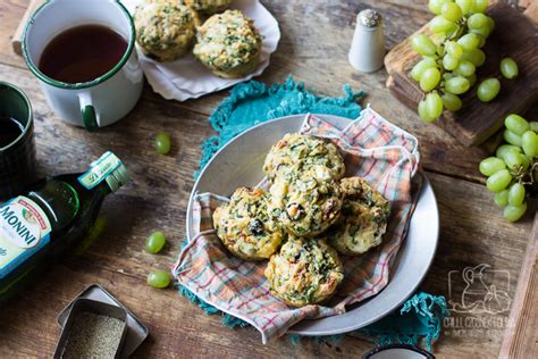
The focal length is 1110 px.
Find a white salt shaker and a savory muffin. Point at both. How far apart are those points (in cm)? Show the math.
White salt shaker: pixel (368, 42), depth: about 113.0 cm
Savory muffin: pixel (303, 156), depth: about 102.3 cm
Difference in the image plane: about 13.7 cm
Depth difference = 113.0 - 102.3 = 10.7 cm
Straight-line distance = sqrt(difference in the image plane^2 + depth difference^2) = sqrt(13.7^2 + 10.7^2) = 17.4 cm
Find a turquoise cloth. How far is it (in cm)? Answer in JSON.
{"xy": [292, 102], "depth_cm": 113.6}
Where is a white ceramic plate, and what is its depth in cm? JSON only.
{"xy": [249, 174], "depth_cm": 108.9}
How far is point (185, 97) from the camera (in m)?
1.145
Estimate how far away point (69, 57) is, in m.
1.108
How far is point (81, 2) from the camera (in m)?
1.104
